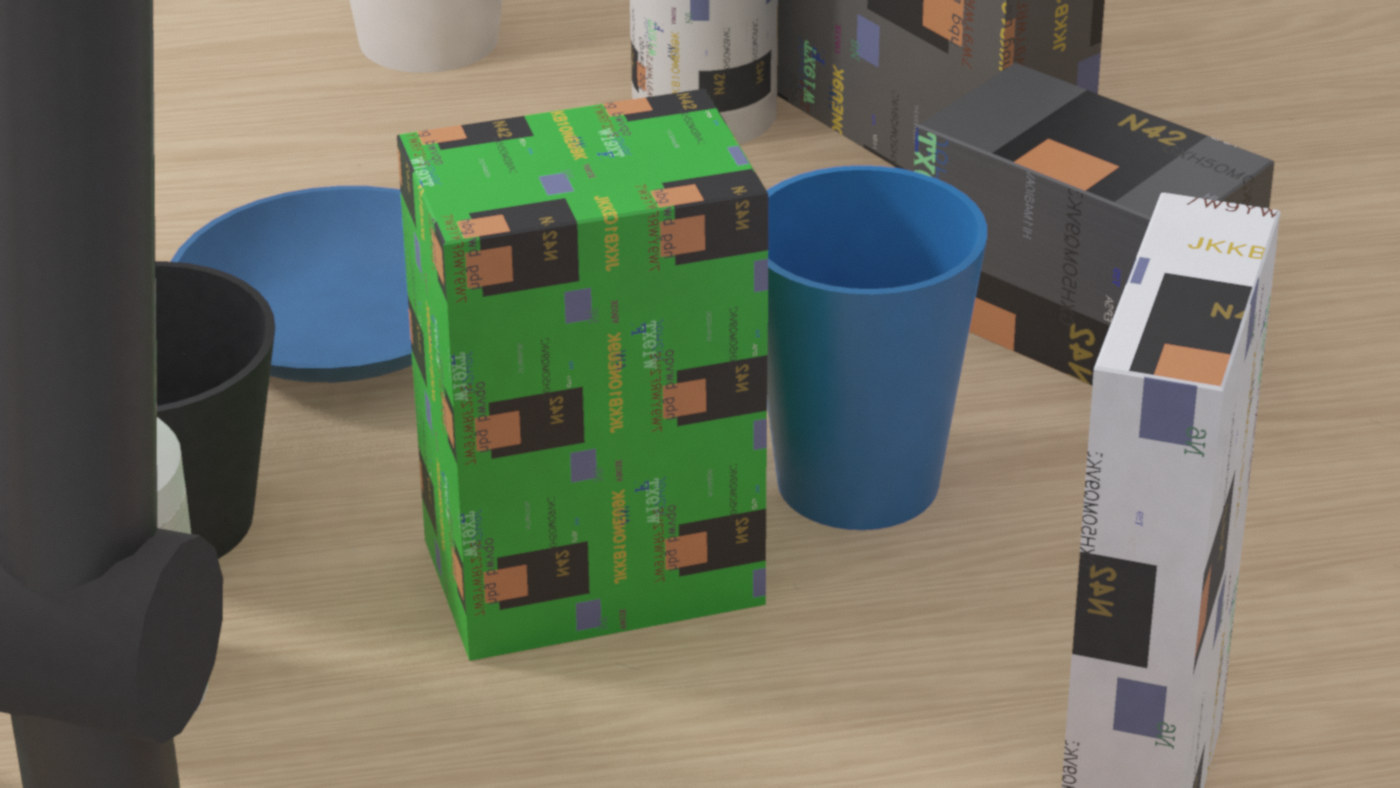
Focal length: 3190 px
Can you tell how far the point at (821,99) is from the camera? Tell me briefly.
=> Roughly 130.1cm.
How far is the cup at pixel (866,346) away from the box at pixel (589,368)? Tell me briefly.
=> Roughly 10.3cm in a straight line.
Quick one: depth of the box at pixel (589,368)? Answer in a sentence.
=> The box at pixel (589,368) sits about 97.4cm away.
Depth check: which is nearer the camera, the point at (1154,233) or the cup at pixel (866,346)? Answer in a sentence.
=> That would be the point at (1154,233).
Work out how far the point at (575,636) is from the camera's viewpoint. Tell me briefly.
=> 103.2cm.
